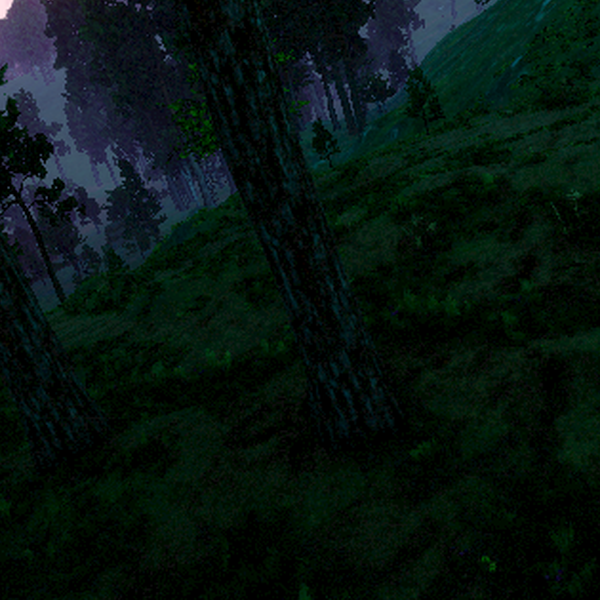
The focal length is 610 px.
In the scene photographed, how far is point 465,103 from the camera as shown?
3773cm

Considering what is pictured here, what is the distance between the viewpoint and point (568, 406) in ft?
18.4

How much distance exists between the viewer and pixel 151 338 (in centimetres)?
1394

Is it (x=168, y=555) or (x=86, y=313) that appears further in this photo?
(x=86, y=313)

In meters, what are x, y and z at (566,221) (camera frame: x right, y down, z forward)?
(4.28, -1.29, 10.75)

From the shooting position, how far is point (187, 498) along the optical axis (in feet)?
20.1

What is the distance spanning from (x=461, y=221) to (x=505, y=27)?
119 feet

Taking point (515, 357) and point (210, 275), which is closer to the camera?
point (515, 357)

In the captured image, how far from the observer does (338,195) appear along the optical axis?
25541mm

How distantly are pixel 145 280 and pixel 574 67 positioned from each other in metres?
21.9

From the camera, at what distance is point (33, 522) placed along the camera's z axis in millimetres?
6546

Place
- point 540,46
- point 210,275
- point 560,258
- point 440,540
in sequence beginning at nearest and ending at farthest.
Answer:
point 440,540
point 560,258
point 210,275
point 540,46

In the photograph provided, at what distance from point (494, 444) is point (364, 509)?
1.25 metres

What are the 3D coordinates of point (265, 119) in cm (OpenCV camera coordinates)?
(-30, -144, 485)

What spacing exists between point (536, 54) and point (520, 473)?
3279 centimetres

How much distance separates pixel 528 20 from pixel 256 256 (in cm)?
3157

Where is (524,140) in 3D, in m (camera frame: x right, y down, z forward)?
(6.17, -4.52, 18.28)

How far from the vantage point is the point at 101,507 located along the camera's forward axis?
6.40 m

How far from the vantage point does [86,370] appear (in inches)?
532

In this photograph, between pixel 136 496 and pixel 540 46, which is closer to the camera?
pixel 136 496

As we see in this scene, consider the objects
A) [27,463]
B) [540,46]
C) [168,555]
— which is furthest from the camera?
[540,46]

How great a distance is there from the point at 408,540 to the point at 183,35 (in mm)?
44914

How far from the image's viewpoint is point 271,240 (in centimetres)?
525
